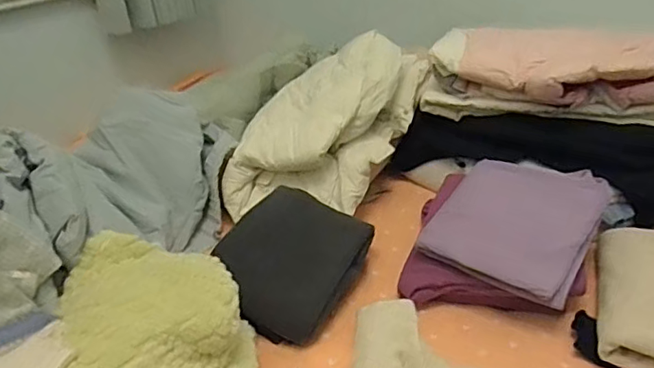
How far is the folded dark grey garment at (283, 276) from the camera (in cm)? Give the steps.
Edges: (343, 213), (257, 332)
Physical span ≈ 23.9 cm
Span in pixels = √((343 - 257)² + (332 - 213)²) = 147 px
Focal length ≈ 540 px
Distance from the camera = focal length · physical span / span in pixels = 540 · 23.9 / 147 = 87.8 cm
